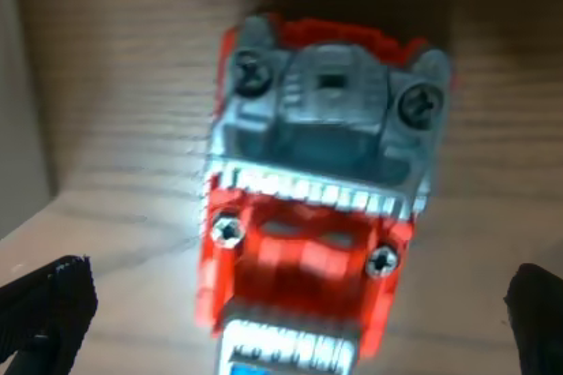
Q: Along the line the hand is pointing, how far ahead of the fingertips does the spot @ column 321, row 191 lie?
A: Roughly 1.7 cm
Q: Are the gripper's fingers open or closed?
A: Open
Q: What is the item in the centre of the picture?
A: A red and grey plastic toy with screws
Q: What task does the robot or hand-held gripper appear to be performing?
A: Reaching to grasp an object
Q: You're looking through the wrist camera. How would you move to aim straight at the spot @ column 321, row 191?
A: Right 0.6 cm, up 1.6 cm
